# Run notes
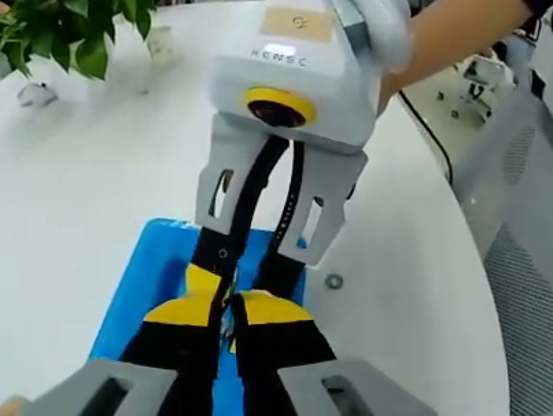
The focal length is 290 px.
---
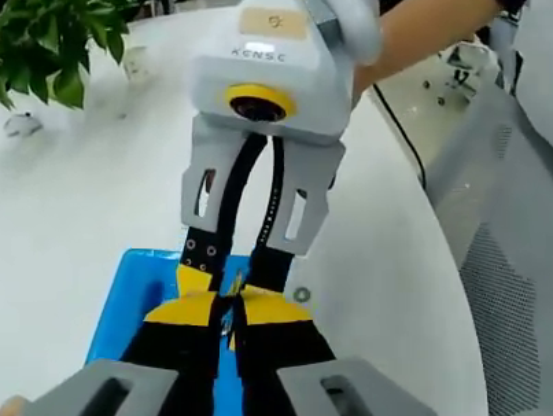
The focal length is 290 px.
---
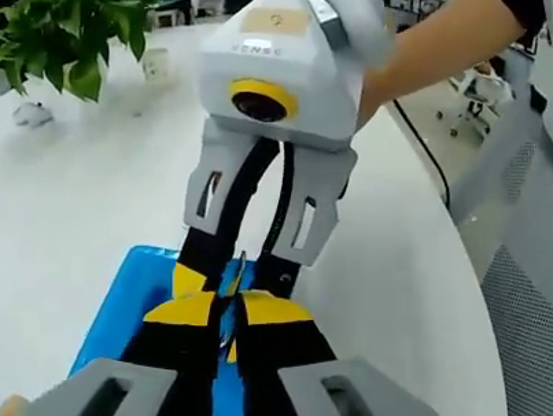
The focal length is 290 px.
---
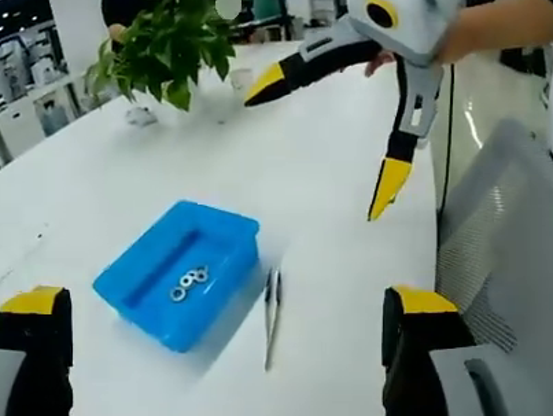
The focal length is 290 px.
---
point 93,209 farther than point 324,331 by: 18.5 centimetres.
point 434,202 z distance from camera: 38.8 centimetres.
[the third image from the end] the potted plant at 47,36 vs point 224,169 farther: The potted plant at 47,36.
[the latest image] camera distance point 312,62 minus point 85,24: -215.6 centimetres.
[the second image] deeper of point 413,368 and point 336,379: Point 413,368.
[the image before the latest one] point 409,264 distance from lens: 27.2 centimetres.
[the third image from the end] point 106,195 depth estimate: 34.3 centimetres.
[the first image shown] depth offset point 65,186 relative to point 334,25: 21.4 centimetres.
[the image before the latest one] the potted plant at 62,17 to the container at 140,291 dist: 38.8 centimetres.
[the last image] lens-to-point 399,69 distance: 20.0 centimetres.
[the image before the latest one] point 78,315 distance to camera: 20.2 centimetres.
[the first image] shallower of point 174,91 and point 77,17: Point 77,17.
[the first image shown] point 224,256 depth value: 15.3 centimetres.
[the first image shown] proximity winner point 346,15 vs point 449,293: Point 346,15.
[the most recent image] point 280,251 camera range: 36.1 centimetres.
